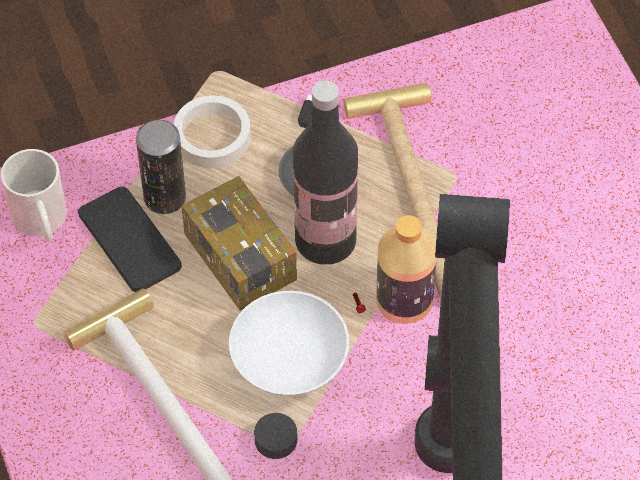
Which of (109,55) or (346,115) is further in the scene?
(109,55)

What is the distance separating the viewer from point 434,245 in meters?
2.422

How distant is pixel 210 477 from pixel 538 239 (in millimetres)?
520

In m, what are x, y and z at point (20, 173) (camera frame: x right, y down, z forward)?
(-0.370, -0.082, 2.563)

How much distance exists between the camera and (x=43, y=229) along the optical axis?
2503 millimetres

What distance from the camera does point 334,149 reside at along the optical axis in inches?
93.35

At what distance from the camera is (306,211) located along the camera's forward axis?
2461 mm

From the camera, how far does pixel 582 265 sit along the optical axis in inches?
100.15

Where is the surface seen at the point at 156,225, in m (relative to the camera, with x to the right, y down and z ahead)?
(-0.203, -0.018, 2.578)

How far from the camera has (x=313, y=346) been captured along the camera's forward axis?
2.477 metres

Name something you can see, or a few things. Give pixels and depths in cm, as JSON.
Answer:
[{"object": "bowl", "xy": [289, 343], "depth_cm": 248.0}]

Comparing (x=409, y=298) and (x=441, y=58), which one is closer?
(x=409, y=298)

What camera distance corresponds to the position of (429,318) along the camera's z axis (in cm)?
250.3

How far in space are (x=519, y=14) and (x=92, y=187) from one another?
0.618 m

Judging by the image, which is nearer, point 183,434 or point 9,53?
point 183,434

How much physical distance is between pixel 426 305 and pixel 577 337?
0.185 meters

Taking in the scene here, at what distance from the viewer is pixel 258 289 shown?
98.24 inches

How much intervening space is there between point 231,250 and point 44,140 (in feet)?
4.191
